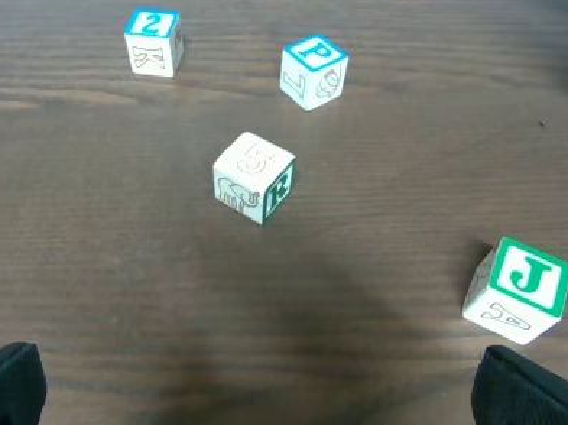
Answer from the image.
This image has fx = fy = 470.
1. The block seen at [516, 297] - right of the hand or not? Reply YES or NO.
YES
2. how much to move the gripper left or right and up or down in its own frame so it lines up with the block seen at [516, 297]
Move 4.2 inches right and 1.8 inches down.
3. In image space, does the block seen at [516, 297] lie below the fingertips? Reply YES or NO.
NO.
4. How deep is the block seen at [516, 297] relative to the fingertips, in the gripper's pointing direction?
Something like 3.3 inches.
